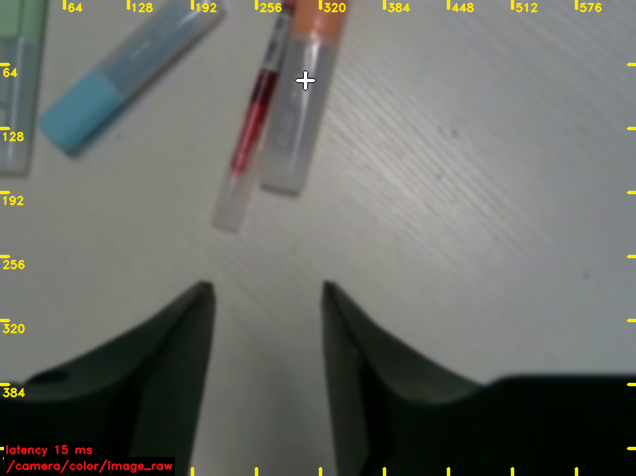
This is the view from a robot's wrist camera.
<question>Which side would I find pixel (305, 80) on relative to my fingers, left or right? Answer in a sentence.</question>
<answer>For alignment with pixel (305, 80), the direction of travel is right.</answer>
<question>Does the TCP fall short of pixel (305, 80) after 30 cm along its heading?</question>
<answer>no</answer>
